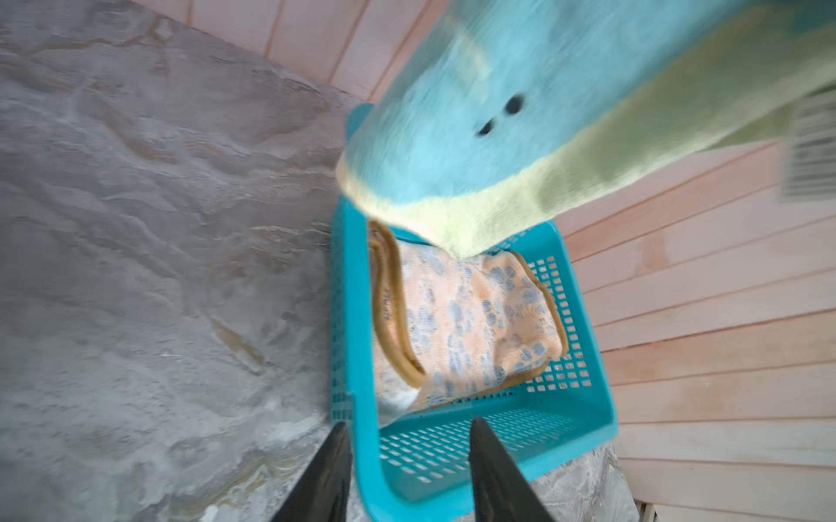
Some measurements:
the towel at (468, 327) offset left or right: right by 7.4 centimeters
the teal basket at (541, 423) distance (gripper tips): 27.9 centimeters
gripper advance to level with the towel at (468, 327): 22.2 centimeters
